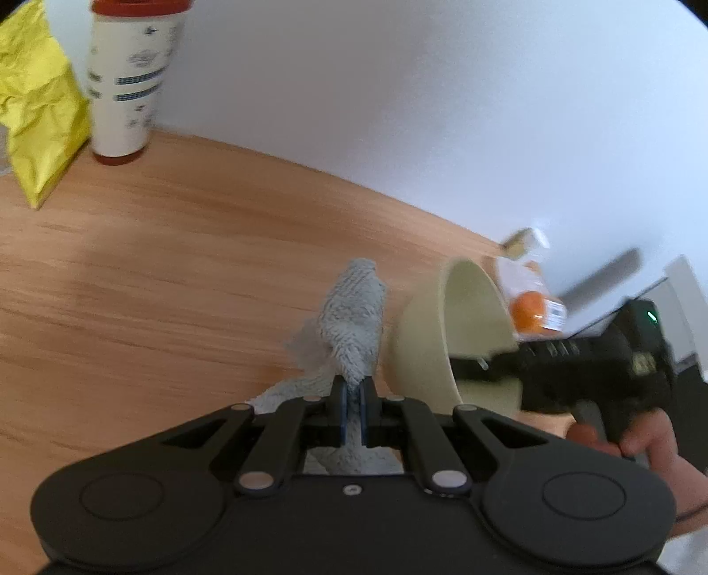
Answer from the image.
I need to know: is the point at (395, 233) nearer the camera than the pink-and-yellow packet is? Not in the image
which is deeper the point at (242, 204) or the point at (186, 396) The point at (242, 204)
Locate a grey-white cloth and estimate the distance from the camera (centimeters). (354, 310), 15.6 cm
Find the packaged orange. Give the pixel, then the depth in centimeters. (533, 312), 39.0 cm
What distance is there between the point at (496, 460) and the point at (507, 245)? 53.7 cm
